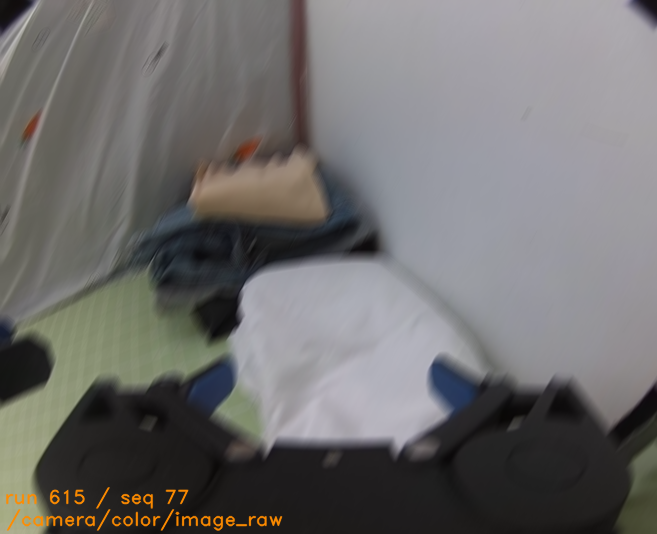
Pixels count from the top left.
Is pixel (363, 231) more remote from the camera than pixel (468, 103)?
Yes.
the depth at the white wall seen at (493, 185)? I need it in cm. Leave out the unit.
24.7
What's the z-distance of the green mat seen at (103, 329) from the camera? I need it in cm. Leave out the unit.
42.2
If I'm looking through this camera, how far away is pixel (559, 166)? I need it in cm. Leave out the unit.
17.8
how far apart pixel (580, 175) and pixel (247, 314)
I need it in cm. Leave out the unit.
34.1
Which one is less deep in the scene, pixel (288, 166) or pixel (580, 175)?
pixel (580, 175)
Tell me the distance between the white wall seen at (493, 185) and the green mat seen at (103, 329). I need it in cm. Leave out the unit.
60.5
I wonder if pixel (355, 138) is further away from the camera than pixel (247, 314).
Yes.
